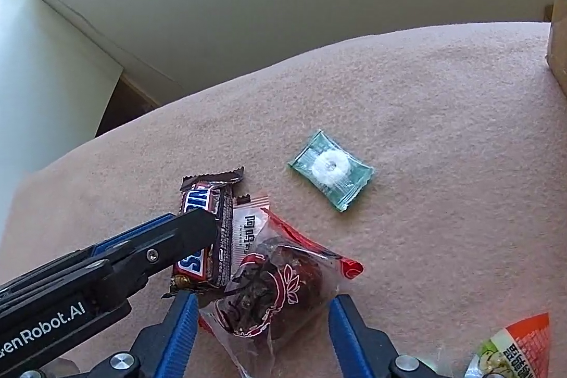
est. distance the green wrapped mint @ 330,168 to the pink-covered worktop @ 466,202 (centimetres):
6.6
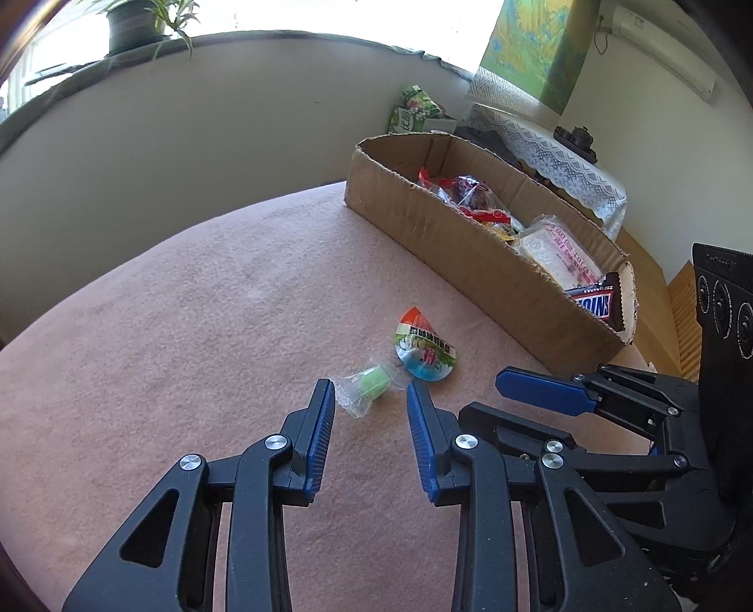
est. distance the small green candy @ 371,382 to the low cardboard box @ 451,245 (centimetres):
11.0
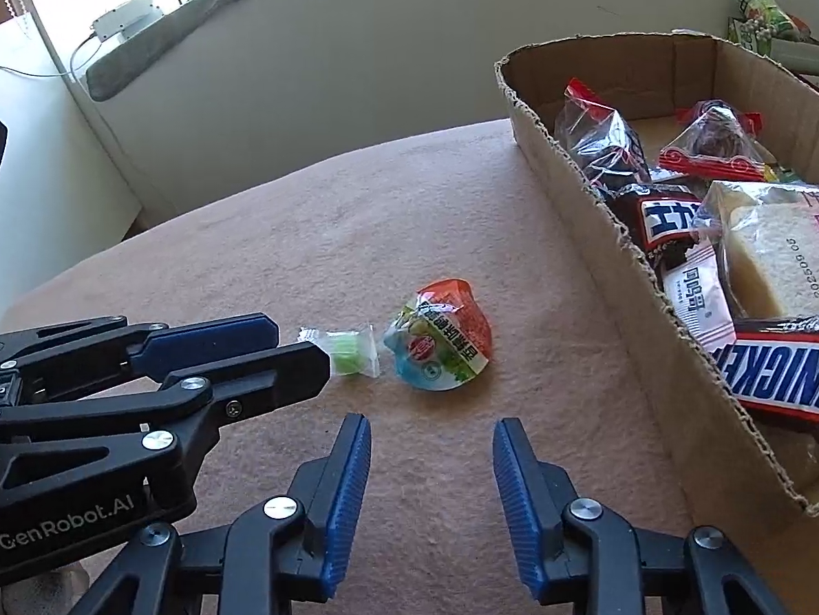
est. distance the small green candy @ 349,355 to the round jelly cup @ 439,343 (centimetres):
3.6
